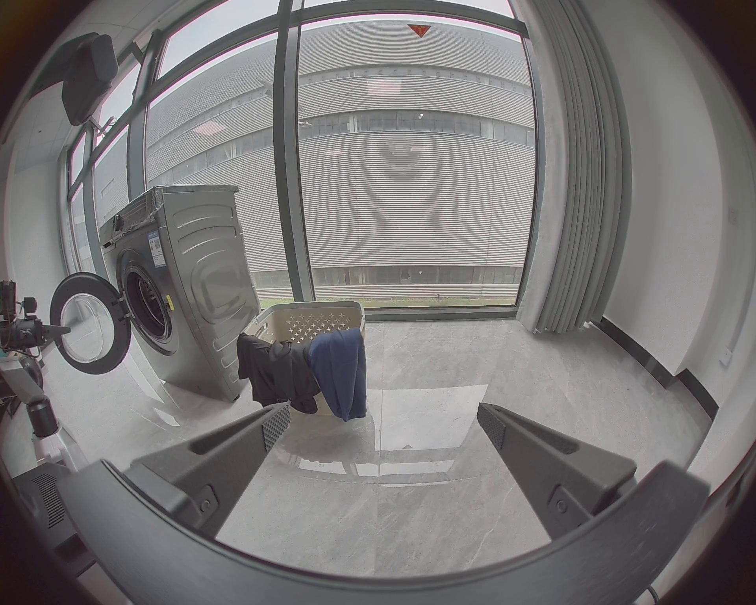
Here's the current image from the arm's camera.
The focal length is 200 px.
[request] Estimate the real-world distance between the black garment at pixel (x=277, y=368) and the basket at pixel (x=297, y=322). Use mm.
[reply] 291
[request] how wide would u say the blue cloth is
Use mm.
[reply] 139
